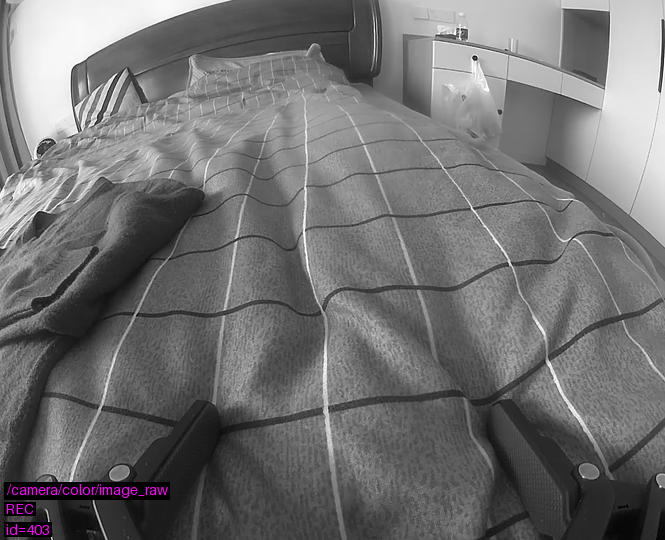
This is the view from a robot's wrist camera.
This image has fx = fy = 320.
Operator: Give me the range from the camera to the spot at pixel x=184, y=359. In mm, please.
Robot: about 103 millimeters
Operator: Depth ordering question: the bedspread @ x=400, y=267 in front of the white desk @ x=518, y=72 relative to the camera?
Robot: yes
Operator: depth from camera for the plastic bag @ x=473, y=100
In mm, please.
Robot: about 1219 millimeters
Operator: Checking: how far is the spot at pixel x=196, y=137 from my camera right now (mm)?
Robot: about 415 millimeters
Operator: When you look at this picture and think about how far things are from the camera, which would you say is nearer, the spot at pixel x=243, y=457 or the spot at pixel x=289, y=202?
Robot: the spot at pixel x=243, y=457
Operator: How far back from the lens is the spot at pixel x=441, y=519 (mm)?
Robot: about 56 millimeters
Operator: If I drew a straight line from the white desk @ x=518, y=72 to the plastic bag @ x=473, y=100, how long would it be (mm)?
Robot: about 339 millimeters
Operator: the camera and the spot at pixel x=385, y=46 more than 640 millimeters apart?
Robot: yes
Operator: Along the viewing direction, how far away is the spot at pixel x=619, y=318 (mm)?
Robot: about 89 millimeters
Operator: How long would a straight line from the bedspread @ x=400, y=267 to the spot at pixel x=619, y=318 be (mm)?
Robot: about 101 millimeters
